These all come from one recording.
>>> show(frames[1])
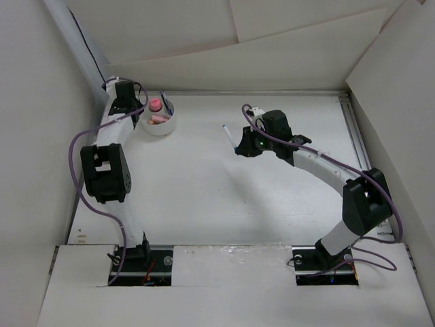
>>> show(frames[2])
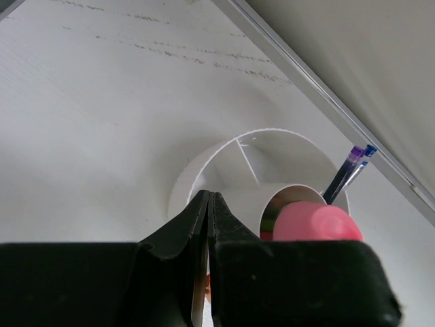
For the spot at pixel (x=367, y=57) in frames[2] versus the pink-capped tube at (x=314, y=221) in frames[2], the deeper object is the spot at pixel (x=367, y=57) in frames[2].
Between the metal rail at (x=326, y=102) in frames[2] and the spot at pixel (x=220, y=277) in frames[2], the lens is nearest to the spot at pixel (x=220, y=277) in frames[2].
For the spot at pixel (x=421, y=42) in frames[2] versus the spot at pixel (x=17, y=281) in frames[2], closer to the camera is the spot at pixel (x=17, y=281) in frames[2].
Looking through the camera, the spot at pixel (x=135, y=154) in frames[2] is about 10.2 inches away.
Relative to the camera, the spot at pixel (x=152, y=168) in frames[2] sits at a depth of 10.4 inches.
